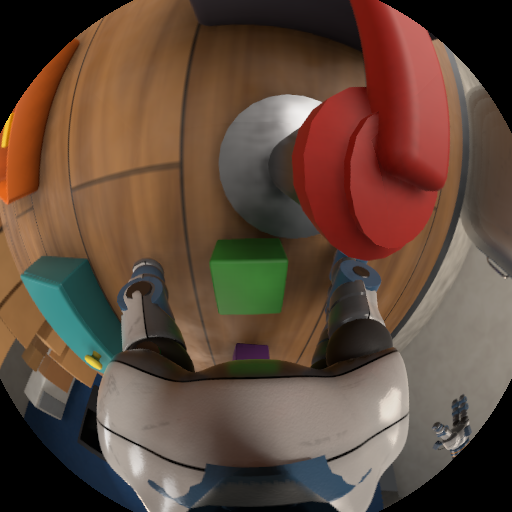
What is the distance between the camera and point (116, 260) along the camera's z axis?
4.61 inches

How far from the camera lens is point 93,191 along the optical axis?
0.09 meters

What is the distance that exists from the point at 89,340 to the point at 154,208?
16.8 cm

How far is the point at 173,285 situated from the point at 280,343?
135 mm

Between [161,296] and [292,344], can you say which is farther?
[292,344]

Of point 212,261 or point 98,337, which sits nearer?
point 212,261

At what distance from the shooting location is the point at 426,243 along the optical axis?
12.4 centimetres

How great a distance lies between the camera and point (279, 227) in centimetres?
10.2

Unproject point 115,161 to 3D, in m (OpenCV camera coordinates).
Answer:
(-0.099, -0.067, 0.078)

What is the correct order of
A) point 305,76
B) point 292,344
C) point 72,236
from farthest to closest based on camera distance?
point 292,344 → point 72,236 → point 305,76

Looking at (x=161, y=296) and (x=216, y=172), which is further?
(x=216, y=172)

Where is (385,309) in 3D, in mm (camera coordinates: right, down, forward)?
(169, 70, 171)

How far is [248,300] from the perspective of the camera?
0.10 meters

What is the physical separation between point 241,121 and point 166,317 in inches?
4.04

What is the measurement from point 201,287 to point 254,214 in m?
0.08

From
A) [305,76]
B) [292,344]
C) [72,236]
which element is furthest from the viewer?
[292,344]

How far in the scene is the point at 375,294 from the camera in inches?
2.45

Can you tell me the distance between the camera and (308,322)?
164mm

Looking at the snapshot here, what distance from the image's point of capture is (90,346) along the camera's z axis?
4.47 inches

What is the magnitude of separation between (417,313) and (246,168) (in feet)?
10.20

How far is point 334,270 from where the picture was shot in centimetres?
8.8

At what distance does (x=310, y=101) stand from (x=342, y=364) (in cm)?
12.0

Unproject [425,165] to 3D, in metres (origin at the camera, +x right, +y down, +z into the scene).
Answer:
(0.026, -0.014, 0.014)
